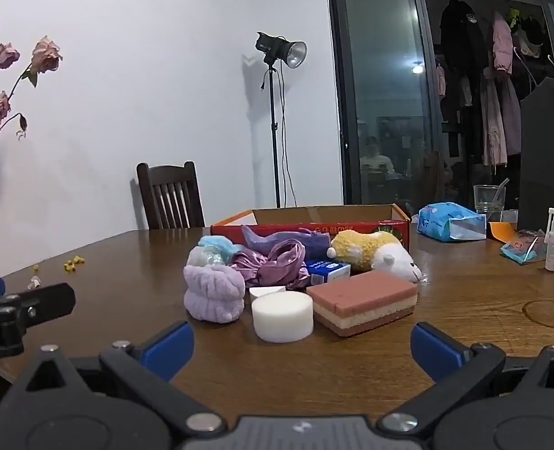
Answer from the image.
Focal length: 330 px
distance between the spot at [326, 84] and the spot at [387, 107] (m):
0.44
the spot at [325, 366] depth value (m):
0.25
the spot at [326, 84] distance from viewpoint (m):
2.01
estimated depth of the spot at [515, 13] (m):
1.89
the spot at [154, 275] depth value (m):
0.55
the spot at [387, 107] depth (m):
2.06
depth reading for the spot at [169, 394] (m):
0.06
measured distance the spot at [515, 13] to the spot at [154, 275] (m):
3.27
